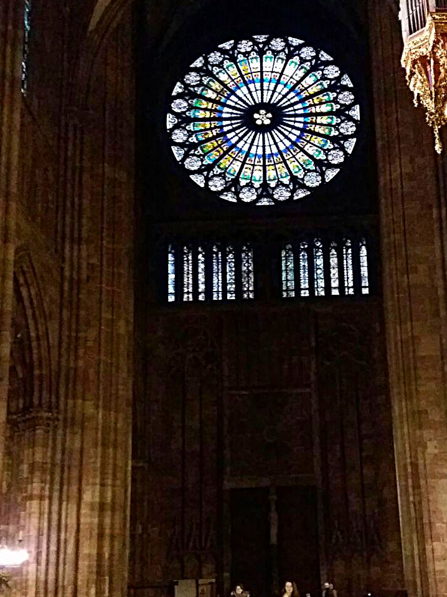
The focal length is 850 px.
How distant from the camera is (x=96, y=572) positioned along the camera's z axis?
20.6 meters

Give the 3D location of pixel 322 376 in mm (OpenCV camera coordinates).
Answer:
(3635, 2837, 30792)

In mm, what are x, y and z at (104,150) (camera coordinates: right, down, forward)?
(-3379, -4213, 25028)

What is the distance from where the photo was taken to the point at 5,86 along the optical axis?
18493 mm

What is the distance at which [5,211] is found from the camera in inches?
704

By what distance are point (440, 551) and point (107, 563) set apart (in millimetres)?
8296

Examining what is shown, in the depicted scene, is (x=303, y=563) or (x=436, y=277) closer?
(x=436, y=277)

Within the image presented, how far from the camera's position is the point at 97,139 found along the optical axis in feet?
81.8

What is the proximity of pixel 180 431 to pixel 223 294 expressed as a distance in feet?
17.7

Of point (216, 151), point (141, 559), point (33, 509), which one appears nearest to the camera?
point (33, 509)

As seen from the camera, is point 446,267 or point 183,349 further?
point 183,349

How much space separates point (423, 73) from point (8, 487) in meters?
18.2

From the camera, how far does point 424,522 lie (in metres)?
20.7

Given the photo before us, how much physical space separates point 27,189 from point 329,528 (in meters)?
15.5

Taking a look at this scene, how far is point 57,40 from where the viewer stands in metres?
23.8

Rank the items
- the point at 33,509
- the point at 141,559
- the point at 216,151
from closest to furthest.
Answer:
the point at 33,509 < the point at 141,559 < the point at 216,151

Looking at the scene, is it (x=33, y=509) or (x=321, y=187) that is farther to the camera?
(x=321, y=187)

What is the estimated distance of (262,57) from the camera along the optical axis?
33825 millimetres

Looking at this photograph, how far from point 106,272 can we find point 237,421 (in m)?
8.91

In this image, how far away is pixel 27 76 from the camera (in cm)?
2147

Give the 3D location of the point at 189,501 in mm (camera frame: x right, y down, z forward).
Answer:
(-1195, 7089, 29376)

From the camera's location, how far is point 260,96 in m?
33.5

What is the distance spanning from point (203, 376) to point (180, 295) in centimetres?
323
